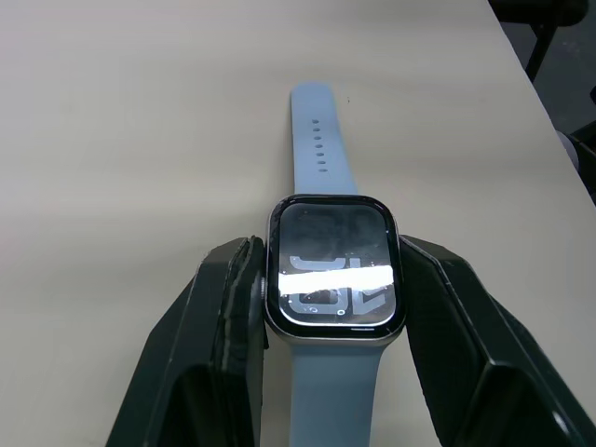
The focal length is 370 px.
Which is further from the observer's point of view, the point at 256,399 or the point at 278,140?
the point at 278,140

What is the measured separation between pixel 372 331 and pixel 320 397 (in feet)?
0.070

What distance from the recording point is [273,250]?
90mm

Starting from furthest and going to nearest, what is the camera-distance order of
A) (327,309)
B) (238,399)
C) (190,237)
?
(190,237), (327,309), (238,399)

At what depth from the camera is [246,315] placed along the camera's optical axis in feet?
0.218

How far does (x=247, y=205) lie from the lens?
14.7 cm

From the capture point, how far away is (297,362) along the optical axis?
0.275 feet

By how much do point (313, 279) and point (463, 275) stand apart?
0.106ft

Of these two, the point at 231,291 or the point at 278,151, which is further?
the point at 278,151

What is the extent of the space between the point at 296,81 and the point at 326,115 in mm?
36

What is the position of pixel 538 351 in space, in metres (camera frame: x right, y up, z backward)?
(0.039, -0.021, -0.059)

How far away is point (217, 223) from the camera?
0.465 ft

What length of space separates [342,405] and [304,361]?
15 mm

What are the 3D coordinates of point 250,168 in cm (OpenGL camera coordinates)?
(-1.9, 2.3, -15.5)

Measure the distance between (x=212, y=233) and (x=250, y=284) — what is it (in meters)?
0.068

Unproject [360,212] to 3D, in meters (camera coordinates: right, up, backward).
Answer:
(0.017, 0.003, -0.097)

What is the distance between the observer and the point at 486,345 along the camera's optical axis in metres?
0.058

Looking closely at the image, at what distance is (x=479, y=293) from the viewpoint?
2.59 inches

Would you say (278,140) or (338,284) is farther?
(278,140)

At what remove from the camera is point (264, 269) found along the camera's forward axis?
9.0 cm

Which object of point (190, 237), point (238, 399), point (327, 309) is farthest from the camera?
point (190, 237)

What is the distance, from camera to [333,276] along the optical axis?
0.087 meters
